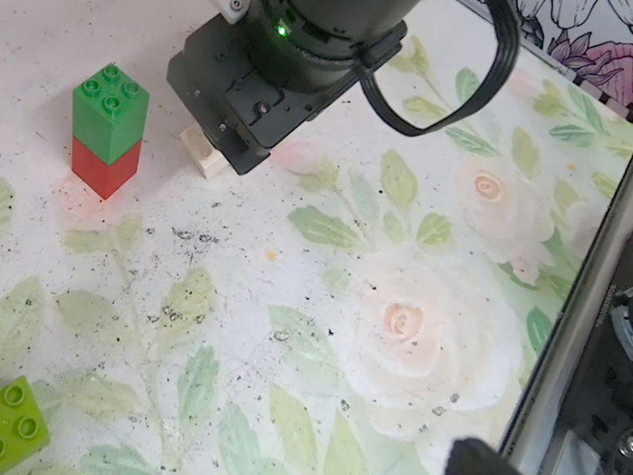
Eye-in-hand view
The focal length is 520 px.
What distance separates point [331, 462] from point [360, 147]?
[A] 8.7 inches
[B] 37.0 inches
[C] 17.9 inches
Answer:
A
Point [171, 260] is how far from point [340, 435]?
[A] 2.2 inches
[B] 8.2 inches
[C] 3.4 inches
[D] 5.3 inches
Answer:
D
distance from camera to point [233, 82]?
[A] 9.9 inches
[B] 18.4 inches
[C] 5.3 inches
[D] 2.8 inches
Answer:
A
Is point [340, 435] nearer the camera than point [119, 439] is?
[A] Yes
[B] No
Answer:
B
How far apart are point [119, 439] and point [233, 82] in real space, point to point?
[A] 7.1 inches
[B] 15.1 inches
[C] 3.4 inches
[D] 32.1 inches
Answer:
A
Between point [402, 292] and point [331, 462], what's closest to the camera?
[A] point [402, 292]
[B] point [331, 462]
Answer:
B
